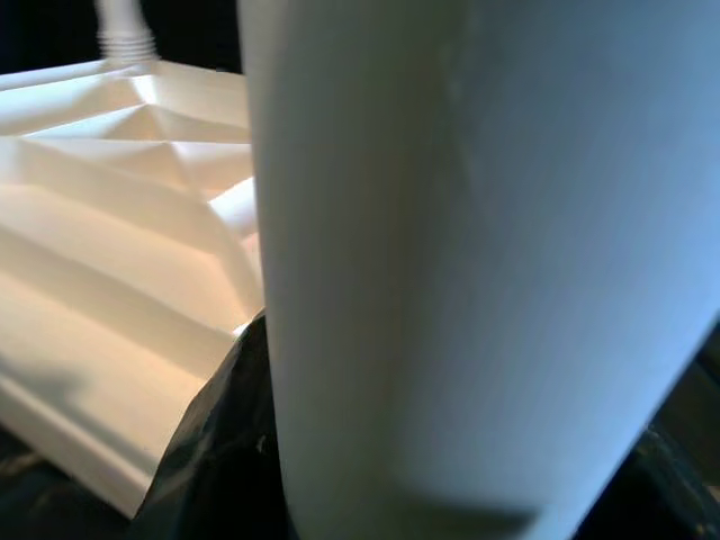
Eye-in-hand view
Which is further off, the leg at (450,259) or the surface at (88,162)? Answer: the surface at (88,162)
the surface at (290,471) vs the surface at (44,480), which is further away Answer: the surface at (44,480)
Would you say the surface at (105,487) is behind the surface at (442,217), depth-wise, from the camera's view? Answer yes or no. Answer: yes
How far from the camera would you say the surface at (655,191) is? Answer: 4.2 cm
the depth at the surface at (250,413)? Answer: 6.1 cm
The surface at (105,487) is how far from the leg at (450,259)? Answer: 14.1 cm
